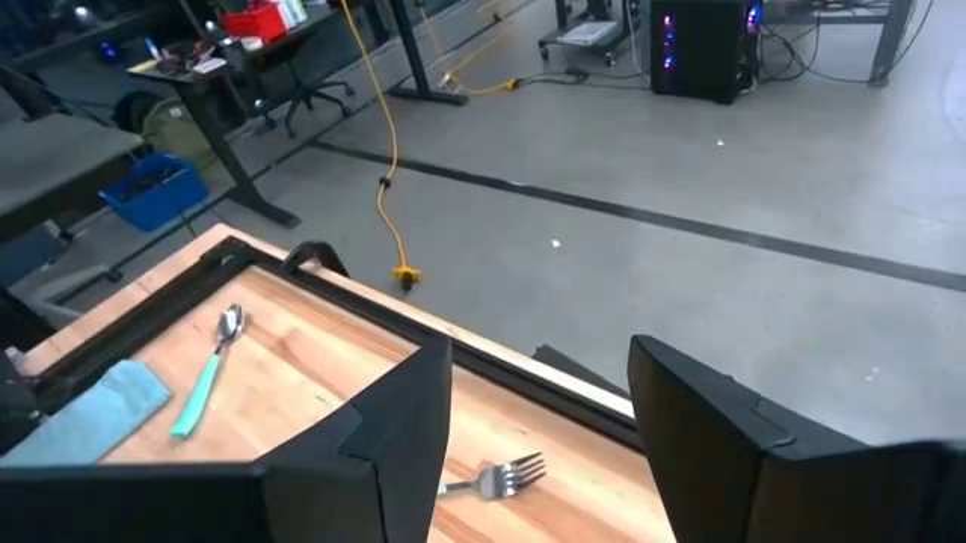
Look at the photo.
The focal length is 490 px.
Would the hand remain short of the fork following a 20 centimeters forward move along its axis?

Yes.

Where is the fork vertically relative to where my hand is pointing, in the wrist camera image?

Down 26.2 centimeters.

